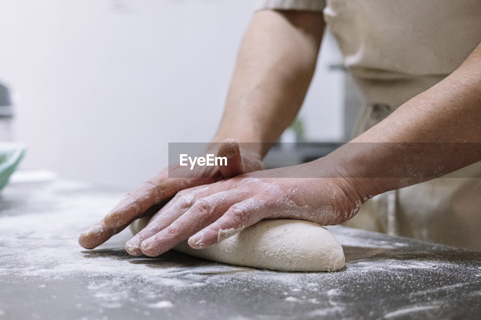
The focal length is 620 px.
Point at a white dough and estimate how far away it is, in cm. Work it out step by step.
Location: (273, 246)
Edges: (132, 230), (342, 251)
Size in pixels = sqrt((342 - 132)^2 + (251 - 230)^2) = 211 px
True size ≈ 17.5 cm
Distance from the camera = focal length * true size / size in pixels = 620 * 17.5 / 211 = 51.4 cm
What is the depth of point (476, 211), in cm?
68.6
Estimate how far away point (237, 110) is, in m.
0.736
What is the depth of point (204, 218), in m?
0.522
